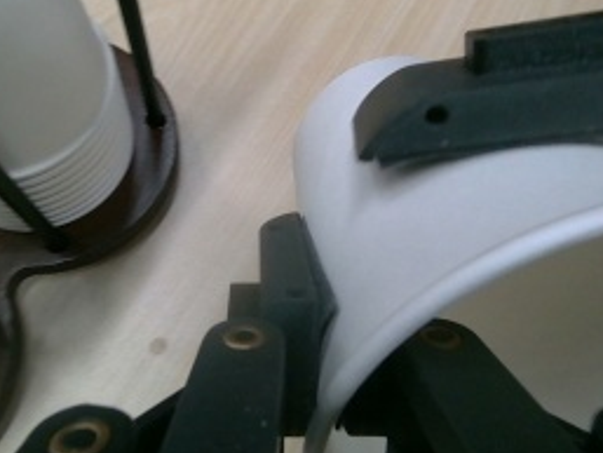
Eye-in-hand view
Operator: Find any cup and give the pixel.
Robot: (470, 224)
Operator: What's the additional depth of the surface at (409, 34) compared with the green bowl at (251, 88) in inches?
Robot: I can't find the green bowl in this picture.
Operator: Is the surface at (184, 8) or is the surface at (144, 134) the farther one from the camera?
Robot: The surface at (184, 8).
